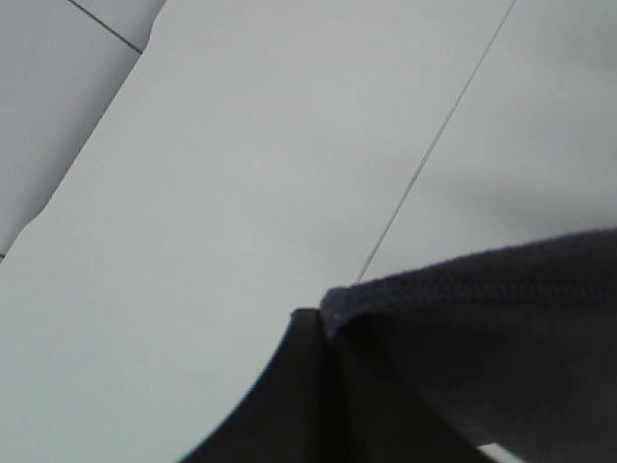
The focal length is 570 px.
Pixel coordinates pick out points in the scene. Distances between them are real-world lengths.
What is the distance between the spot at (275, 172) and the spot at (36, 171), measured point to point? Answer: 0.466 m
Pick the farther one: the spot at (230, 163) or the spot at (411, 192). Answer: the spot at (230, 163)
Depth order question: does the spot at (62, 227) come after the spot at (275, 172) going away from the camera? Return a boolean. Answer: true
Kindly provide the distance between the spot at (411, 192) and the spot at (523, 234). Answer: 0.118 m
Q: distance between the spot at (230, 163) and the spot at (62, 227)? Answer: 0.325 m
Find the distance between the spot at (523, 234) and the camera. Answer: 0.485 m
